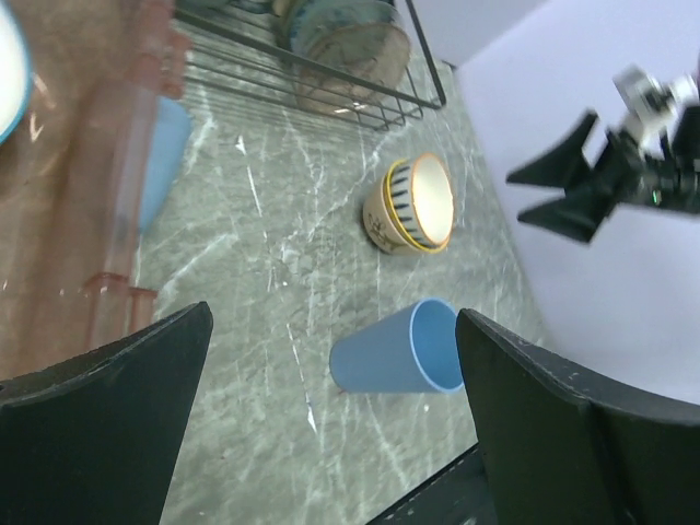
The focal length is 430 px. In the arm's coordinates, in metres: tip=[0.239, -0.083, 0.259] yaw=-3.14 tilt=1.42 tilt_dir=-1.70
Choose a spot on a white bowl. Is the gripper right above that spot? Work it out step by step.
White bowl: at (421, 199)
Going straight down, the gripper lands at: (127, 405)
Gap right in the image ≈ 0.239 m
Gap up in the image ≈ 0.251 m
Image right, in the arm's axes = (cos(yaw), sin(yaw)) = (cos(-3.14), sin(-3.14)) = (-1.000, -0.002)
Image up, in the arm's axes = (-sin(yaw), cos(yaw)) = (0.002, -1.000)
Move = gap right × image right + gap up × image up = 0.239 × (-1.000, -0.002) + 0.251 × (0.002, -1.000) = (-0.238, -0.251) m
New position = tip + move = (0.239, -0.083) + (-0.238, -0.251) = (0.001, -0.334) m
Distance to move = √((-0.238)² + (-0.251)²) = 0.346 m
Lined up (within 0.02 m)? 0.346 ≥ 0.02, so no
